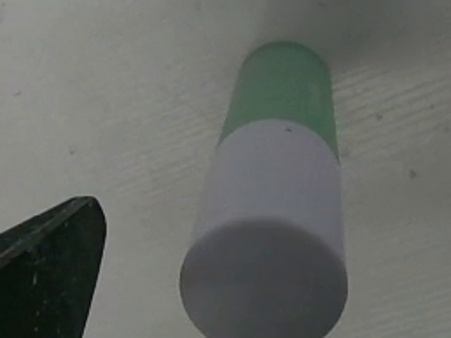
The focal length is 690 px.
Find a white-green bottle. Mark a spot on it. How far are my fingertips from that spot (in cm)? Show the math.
Where the fingertips would meet: pixel (280, 213), depth ≈ 14.9 cm
White-green bottle: pixel (264, 277), depth ≈ 11.9 cm
Forward = object depth − fingertip depth = 11.9 − 14.9 = -3.0 cm
Right of the fingertips ≈ -0.2 cm
Down from the fingertips ≈ 0.8 cm
Straight-line distance = √(forward² + right² + down²) = √((-3.0)² + (-0.2)² + 0.8²) = 3.1 cm
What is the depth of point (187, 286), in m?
0.120
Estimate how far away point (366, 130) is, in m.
0.231
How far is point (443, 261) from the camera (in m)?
0.252
